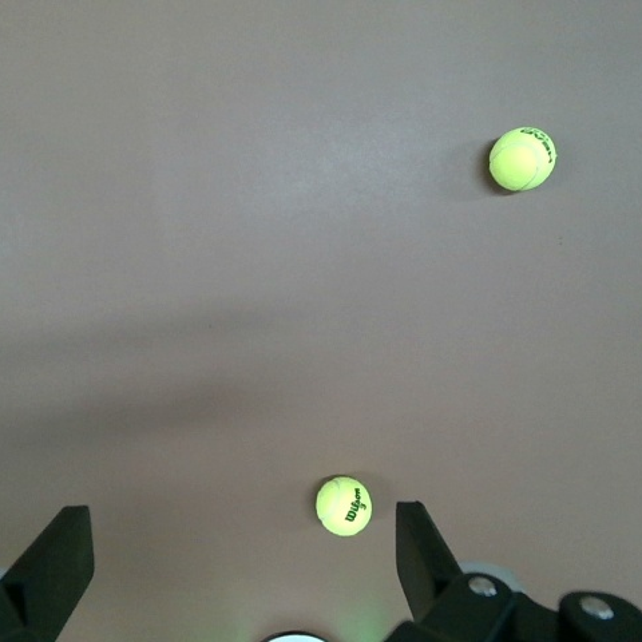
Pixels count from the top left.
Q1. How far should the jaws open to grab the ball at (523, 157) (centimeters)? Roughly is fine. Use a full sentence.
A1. The real-world width of the ball at (523, 157) is close to 7 centimeters.

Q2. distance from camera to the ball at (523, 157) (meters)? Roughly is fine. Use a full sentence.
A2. From where the picture was taken, the ball at (523, 157) is about 0.55 meters away.

